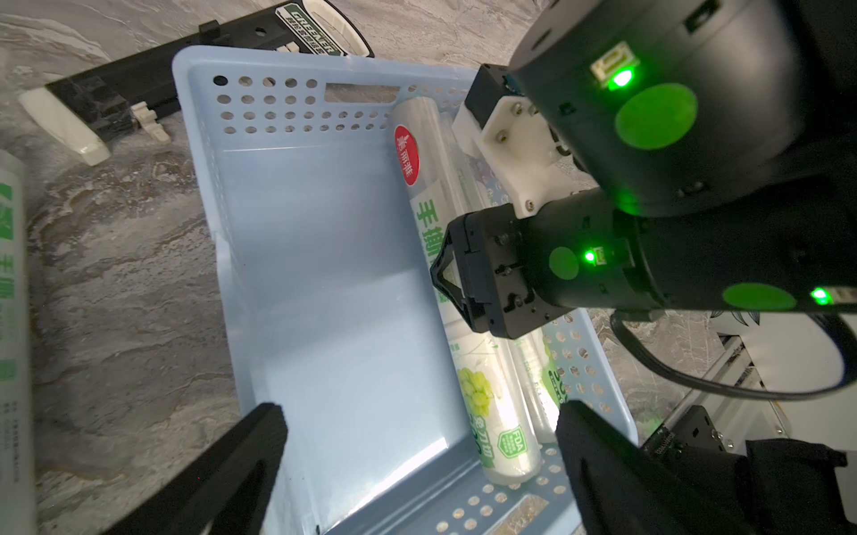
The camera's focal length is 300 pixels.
1. I'm aiming for the light blue basket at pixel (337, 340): left or right from here?
A) left B) right
A)
2. State the distance between the gripper fingertips and the green label at pixel (510, 441).
A) 0.352m B) 0.162m C) 0.766m
B)
3. how much further does the gripper need to advance to be level with the light blue basket
A) 0.220m B) 0.123m
B)
